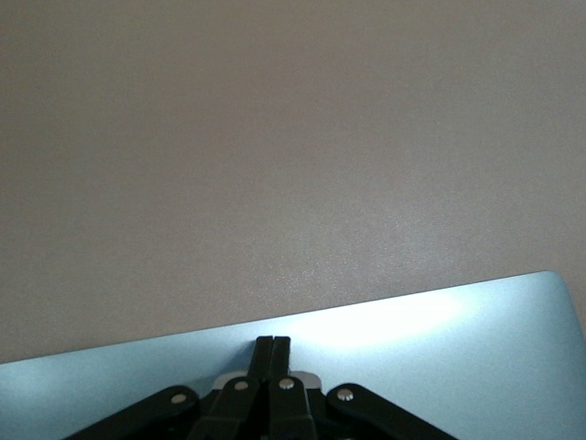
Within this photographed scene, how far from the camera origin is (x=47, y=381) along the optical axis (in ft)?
0.524

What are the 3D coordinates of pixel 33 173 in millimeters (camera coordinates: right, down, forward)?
(-141, -27, 188)

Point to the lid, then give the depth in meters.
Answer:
[458,340], 0.189 meters

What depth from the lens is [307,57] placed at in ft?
0.747

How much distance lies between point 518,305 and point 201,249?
0.179 metres

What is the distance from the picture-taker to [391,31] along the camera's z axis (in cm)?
24.1

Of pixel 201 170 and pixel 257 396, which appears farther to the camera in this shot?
pixel 201 170

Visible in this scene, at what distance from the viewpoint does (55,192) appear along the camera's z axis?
0.613 ft

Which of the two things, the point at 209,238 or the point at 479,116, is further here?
the point at 479,116

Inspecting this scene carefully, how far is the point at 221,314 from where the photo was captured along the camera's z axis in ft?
0.595

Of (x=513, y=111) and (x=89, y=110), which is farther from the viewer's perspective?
(x=513, y=111)

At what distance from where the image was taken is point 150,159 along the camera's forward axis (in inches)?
7.80

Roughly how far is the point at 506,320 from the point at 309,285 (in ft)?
0.365

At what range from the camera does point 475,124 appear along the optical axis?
0.230 meters

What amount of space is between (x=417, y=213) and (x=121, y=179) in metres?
0.169

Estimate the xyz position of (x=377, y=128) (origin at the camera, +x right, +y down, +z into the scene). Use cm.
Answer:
(5.1, -5.9, 22.1)

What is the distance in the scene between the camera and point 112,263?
18.1cm

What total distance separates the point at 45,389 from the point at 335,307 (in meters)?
0.140
